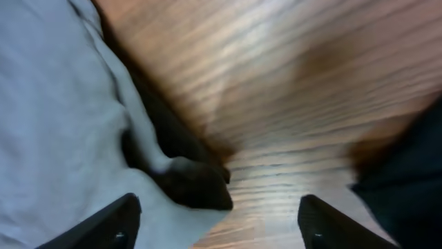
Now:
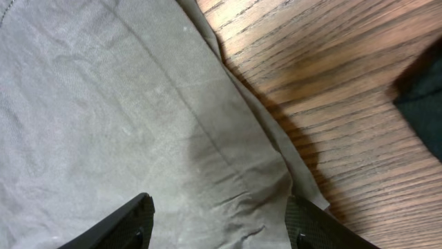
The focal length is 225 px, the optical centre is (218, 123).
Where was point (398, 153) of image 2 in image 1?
[358, 215]
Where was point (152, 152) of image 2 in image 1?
hidden
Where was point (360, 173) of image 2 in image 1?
hidden
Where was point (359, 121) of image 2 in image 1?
[331, 188]
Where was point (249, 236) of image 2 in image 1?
out of view
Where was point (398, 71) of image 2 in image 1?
[363, 159]
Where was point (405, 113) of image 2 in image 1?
[361, 196]
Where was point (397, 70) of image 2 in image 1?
[362, 158]
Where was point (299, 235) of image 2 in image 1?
on the gripper
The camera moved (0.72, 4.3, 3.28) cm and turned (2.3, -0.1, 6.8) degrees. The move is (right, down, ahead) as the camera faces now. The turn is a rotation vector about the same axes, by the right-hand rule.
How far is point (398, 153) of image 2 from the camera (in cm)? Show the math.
Match in image 1: (358, 215)
Lens distortion: small
Corrected for the turn = (358, 215) rotated by (-2.3, 0.1, -6.8) degrees = (371, 208)
Shift in y = 208 - 153 = 55 px
Pixels from centre = 208 - 123 = 85 px
Depth = (focal length * move down - pixels from centre * move ahead) / shift = (225 * 4.3 - 85 * 3.28) / 55 = (967.5 - 278.8) / 55 = 688.7 / 55 = 12.5 cm
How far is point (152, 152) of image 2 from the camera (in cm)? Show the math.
Match in image 1: hidden, so can't triangulate
Estimated depth: about 16.1 cm
